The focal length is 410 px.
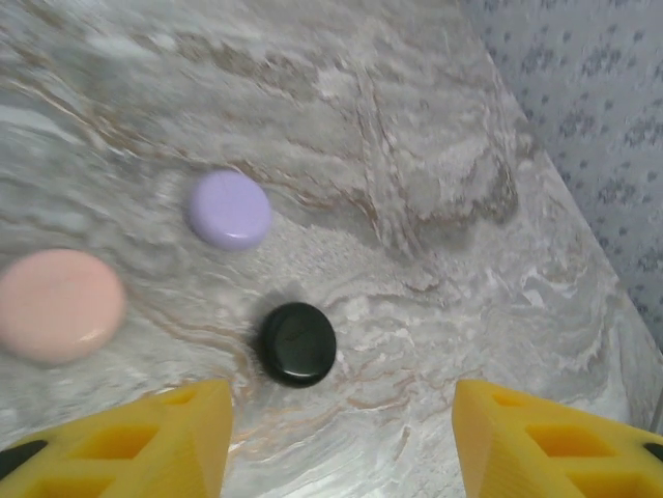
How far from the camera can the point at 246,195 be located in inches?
9.61

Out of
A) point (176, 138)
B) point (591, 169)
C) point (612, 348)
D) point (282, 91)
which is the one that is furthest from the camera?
point (591, 169)

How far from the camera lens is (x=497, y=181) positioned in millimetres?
467

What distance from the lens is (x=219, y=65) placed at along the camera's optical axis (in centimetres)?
29.4

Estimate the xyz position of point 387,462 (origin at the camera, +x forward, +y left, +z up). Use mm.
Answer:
(254, -32, -134)

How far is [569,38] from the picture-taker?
1.896 ft

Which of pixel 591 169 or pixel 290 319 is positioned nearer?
pixel 290 319

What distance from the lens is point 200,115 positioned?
0.270 meters

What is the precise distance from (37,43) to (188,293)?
16.4 centimetres

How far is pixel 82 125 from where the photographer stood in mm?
223

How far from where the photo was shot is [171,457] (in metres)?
0.061

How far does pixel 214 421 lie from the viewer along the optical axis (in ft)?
0.261

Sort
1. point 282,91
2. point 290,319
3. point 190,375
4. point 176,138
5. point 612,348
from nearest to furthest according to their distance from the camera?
point 190,375 → point 290,319 → point 176,138 → point 282,91 → point 612,348

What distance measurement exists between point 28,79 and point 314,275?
0.195 meters

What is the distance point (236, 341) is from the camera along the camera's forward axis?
0.228 meters

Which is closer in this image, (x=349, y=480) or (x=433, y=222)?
(x=349, y=480)

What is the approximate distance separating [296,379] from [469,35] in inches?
22.08

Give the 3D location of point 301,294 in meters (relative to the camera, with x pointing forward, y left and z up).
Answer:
(0.264, 0.022, -0.029)

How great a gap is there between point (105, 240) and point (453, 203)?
30.4cm

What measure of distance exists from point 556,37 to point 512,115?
15.0 cm

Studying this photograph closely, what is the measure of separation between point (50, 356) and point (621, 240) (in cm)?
70.8

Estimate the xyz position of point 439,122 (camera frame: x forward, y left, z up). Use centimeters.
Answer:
(44.1, -11.2, 13.8)

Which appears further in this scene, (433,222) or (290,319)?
(433,222)
